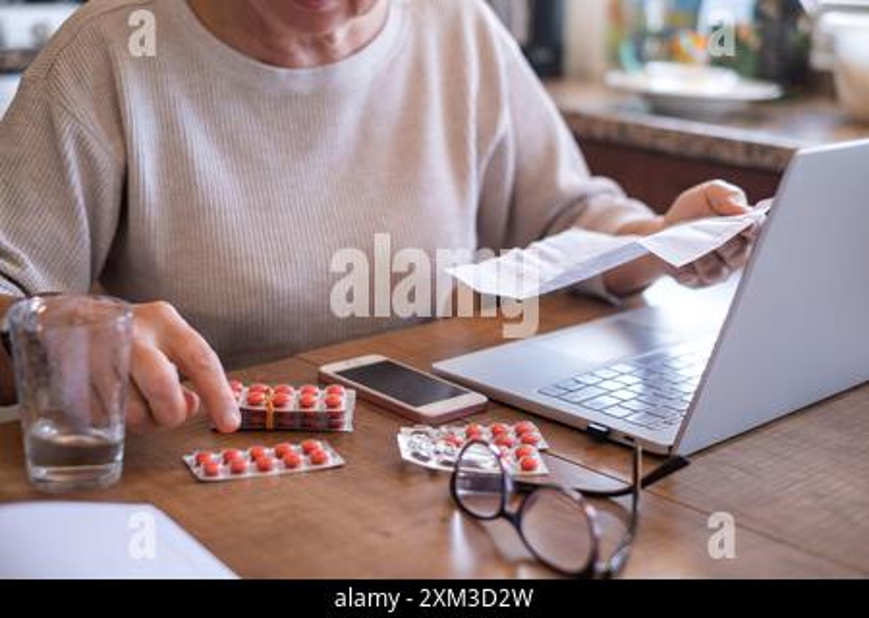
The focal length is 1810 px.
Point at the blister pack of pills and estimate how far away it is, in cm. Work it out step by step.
Position in the image: (261, 460)
Opposite edges: (188, 466), (340, 456)
Apparent size = sqrt((340 - 188)**2 + (466 - 456)**2) = 152 px
True size ~ 9.6 cm
Depth = focal length * true size / apparent size = 1810 * 9.6 / 152 = 114.3 cm
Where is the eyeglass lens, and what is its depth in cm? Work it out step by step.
Position in the image: (479, 481)
Opposite edges: (476, 445), (485, 518)
Apparent size = sqrt((485 - 476)**2 + (518 - 445)**2) = 74 px
True size ~ 4.5 cm
Depth = focal length * true size / apparent size = 1810 * 4.5 / 74 = 110.1 cm
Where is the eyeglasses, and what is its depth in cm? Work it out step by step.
Position in the image: (549, 510)
Opposite edges: (450, 479), (632, 537)
Apparent size = sqrt((632 - 450)**2 + (537 - 479)**2) = 191 px
True size ~ 11.3 cm
Depth = focal length * true size / apparent size = 1810 * 11.3 / 191 = 107.1 cm
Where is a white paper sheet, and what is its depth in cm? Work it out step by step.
Position in the image: (597, 255)
Opposite edges: (447, 271), (763, 217)
Apparent size = sqrt((763 - 447)**2 + (271 - 217)**2) = 321 px
True size ~ 22.1 cm
Depth = focal length * true size / apparent size = 1810 * 22.1 / 321 = 124.6 cm
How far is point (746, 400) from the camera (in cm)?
118.7
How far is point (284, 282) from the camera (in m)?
1.487
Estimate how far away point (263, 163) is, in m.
1.490
